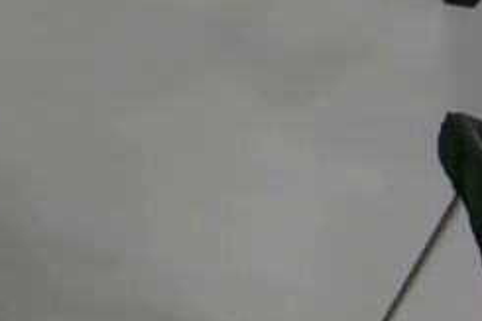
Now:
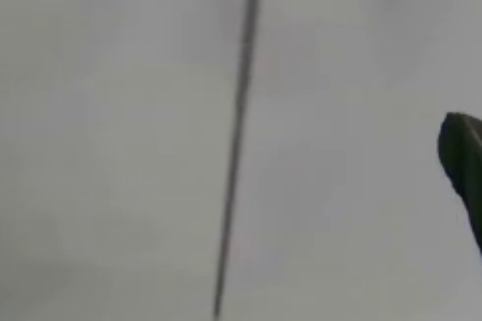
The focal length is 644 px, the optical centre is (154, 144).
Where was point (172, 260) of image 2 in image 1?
out of view
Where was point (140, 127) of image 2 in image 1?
[318, 214]
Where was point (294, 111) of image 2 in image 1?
out of view
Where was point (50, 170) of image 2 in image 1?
[204, 231]
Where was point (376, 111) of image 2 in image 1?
out of view
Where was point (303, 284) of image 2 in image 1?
out of view
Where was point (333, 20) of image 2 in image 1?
out of view
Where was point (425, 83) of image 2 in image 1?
out of view
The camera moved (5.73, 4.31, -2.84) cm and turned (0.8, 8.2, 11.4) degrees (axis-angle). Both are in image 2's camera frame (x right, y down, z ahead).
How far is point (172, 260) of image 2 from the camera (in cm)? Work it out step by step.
In image 1: out of view, so can't triangulate
Depth by eye ≈ 51.8 cm
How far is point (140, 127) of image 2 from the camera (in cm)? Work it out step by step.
In image 1: (318, 214)
Lens distortion: small
With the camera's turn undone = (318, 214) rotated by (-0.8, -8.2, -11.4) degrees = (234, 197)
Disparity in x = 234 - 140 = 94 px
Pixels from centre = 234 - 154 = 80 px
Depth = (focal length × move right - pixels from centre × move ahead) / disparity = (644 × 5.73 - 80 × (-2.84)) / 94 = (3690.12 - (-227.2)) / 94 = 3917.32 / 94 = 41.7 cm
